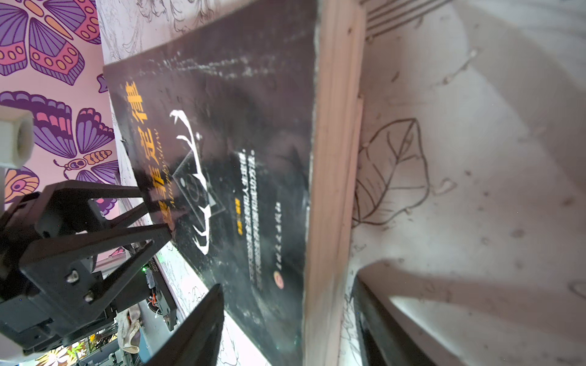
more distant: the point at <175, 171> or the point at <438, 170>: the point at <175, 171>
less depth (the point at <102, 136> vs the point at <78, 310>): the point at <78, 310>
the point at <380, 171> camera depth: 0.081 metres
